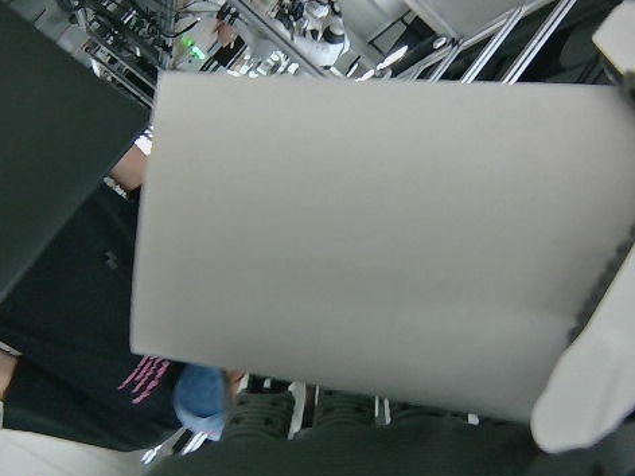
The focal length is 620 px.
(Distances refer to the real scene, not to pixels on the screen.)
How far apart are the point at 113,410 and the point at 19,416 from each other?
0.531 ft

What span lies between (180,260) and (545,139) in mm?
69

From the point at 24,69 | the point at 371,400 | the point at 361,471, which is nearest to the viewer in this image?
the point at 361,471

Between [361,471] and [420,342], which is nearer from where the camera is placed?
[361,471]

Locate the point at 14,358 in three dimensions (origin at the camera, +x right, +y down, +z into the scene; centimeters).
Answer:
(-56.4, 22.5, 119.0)

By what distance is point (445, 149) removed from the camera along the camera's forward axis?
0.107 metres

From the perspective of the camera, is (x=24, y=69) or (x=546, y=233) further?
(x=24, y=69)

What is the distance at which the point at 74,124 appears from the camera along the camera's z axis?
1.734 feet

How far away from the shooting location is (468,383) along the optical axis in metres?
0.113

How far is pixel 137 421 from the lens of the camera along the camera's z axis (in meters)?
1.237

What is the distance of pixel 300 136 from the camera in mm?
114

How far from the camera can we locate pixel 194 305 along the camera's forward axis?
0.121 meters

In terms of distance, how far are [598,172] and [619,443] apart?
5.0cm

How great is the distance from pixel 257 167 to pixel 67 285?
1.167 meters

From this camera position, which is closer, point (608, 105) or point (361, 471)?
point (361, 471)

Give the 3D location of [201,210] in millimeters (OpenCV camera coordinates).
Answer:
(-21, -5, 116)

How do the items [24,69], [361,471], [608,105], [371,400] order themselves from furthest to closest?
[24,69] > [371,400] > [608,105] > [361,471]

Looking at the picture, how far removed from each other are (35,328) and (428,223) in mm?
1191

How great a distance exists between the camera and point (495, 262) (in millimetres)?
105

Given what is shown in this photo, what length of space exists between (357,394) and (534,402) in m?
0.040

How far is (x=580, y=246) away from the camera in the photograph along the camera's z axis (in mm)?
103

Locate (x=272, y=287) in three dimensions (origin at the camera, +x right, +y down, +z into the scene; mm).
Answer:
(-8, 9, 114)

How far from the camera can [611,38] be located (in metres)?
0.108
